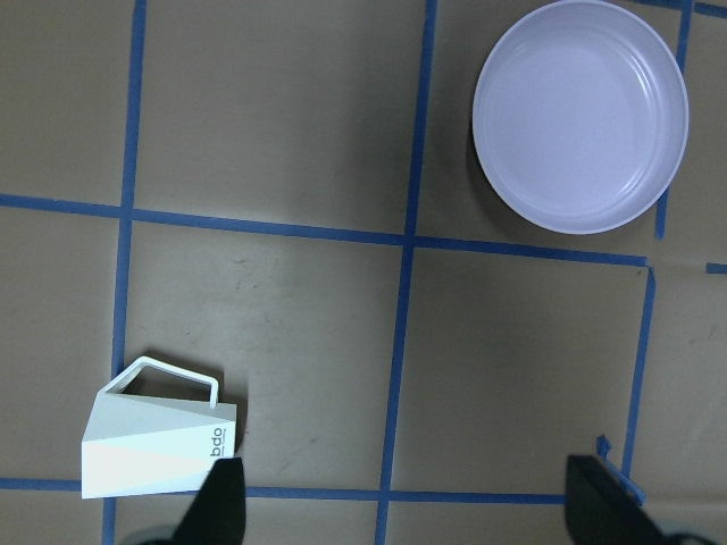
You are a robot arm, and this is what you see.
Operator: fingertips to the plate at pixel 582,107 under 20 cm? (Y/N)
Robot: N
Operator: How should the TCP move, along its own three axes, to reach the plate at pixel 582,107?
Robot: right: 18.4 cm, then up: 17.6 cm, then forward: 33.9 cm
